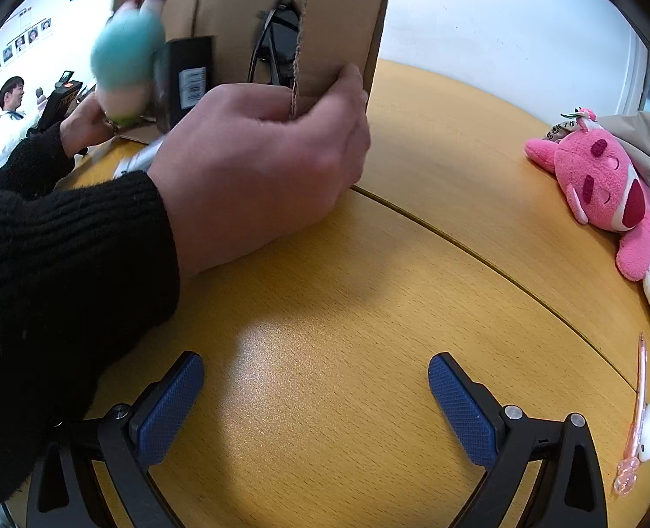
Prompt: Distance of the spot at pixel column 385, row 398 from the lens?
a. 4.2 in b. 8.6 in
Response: a

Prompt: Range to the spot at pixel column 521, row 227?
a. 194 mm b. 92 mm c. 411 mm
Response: a

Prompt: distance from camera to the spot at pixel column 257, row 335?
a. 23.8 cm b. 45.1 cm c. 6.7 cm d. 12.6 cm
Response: d

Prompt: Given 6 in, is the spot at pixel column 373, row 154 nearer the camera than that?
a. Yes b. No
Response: b

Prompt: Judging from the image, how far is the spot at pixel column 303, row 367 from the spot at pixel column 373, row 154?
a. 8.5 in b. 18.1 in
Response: a

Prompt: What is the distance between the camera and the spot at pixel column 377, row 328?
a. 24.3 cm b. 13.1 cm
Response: b

